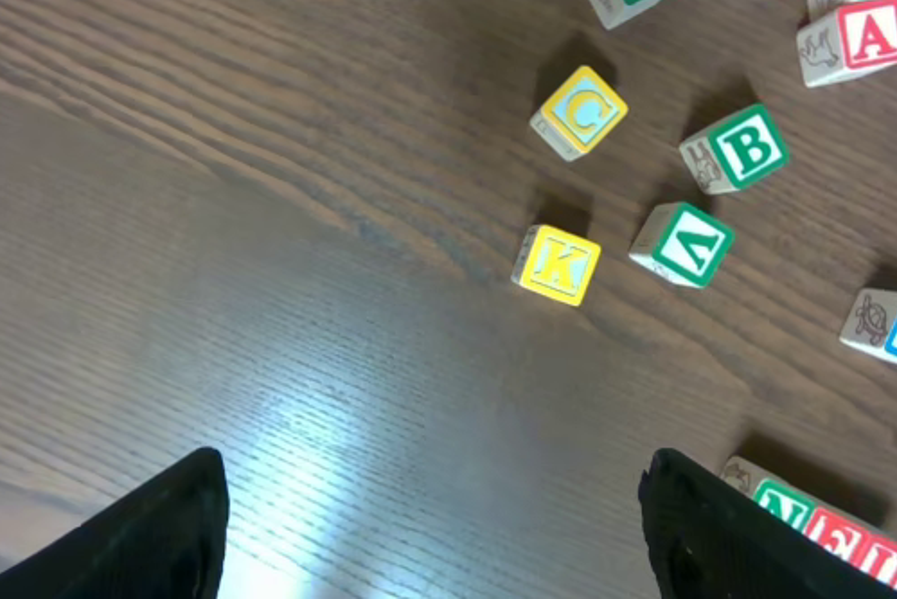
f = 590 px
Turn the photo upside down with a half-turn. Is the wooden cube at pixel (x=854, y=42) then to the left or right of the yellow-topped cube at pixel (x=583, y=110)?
left
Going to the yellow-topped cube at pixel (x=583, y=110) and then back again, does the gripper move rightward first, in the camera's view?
yes
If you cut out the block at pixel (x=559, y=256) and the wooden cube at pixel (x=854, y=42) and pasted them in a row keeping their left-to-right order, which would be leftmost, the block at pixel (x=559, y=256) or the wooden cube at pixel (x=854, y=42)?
the block
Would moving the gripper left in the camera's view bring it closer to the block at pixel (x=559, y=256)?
no
